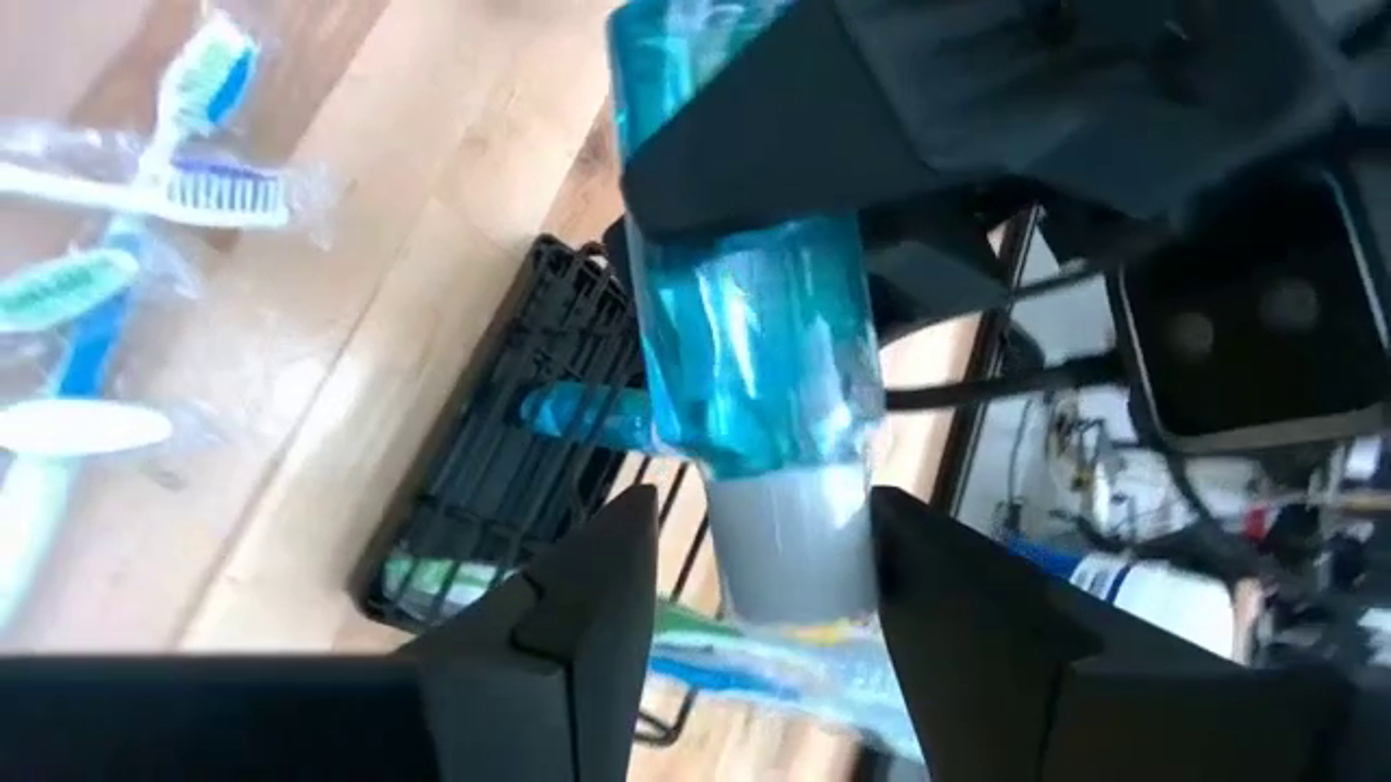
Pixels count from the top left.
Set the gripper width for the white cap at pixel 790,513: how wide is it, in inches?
about 0.8 inches
